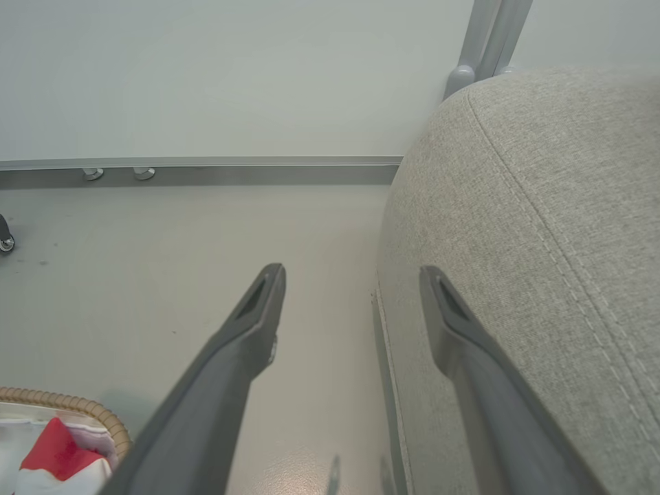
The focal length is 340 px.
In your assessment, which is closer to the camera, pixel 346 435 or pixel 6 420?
pixel 6 420

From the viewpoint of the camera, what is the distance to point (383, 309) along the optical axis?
354 millimetres

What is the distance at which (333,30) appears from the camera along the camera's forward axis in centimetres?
44.4

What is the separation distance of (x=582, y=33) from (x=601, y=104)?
39.6 cm

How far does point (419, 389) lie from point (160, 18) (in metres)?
0.519

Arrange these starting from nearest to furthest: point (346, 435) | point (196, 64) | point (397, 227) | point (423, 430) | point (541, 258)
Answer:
point (541, 258) → point (423, 430) → point (397, 227) → point (346, 435) → point (196, 64)

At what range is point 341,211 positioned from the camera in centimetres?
61.1

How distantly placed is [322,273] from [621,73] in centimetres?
40.8

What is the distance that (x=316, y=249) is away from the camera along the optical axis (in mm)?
555

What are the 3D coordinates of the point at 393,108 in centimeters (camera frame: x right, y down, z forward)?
(10.2, -22.1, 53.2)

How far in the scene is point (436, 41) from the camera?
0.457 metres

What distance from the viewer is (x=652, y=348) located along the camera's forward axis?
111 millimetres

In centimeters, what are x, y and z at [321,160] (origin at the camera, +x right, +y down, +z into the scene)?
(-1.4, -15.5, 60.2)

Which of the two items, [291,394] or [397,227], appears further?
[291,394]

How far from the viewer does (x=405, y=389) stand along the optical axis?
0.261 m

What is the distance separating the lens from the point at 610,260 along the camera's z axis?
0.435 feet

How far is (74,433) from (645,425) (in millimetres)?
387

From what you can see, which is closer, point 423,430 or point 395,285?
point 423,430

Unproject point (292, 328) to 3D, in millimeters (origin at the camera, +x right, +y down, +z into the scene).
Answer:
(-51, 113, 468)

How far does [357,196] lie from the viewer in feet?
2.083

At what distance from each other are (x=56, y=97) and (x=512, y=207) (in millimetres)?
632

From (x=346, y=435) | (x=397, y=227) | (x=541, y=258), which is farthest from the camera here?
(x=346, y=435)

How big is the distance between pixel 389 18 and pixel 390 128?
16.3cm
